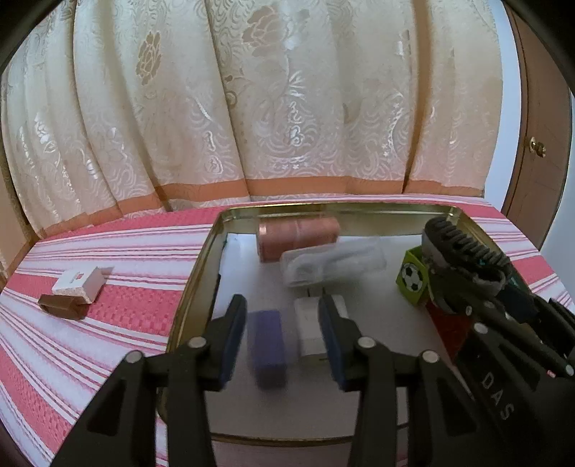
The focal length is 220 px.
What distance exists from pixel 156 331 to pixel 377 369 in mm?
181

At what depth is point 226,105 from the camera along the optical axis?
0.818 ft

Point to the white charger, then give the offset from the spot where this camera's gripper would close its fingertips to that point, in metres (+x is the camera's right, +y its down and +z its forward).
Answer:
(310,329), offset (0.019, 0.020, 0.006)

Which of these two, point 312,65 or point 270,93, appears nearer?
point 312,65

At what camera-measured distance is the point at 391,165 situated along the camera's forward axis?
0.315 m

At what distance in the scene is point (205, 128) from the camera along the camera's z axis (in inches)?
10.11

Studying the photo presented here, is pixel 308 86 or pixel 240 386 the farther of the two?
pixel 308 86

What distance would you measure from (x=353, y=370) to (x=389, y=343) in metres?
0.096

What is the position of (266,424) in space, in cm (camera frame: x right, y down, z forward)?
(-0.9, 11.2, 10.4)

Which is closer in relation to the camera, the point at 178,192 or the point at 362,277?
the point at 362,277

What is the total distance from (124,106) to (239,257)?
11.95 inches

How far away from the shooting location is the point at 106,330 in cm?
15.8

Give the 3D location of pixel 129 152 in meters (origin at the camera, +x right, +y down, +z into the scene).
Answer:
(-0.235, -0.144, 0.257)

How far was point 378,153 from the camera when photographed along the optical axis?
0.997ft

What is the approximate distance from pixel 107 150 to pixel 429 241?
0.417m

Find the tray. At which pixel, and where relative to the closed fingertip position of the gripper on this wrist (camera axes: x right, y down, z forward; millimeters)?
(194, 298), offset (-61, 2, 13)

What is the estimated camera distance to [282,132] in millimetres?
279

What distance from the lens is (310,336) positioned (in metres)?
0.132

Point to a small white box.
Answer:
[81, 284]

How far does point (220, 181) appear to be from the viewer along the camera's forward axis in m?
0.318

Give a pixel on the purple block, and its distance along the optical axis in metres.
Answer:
[267, 347], 0.107 metres
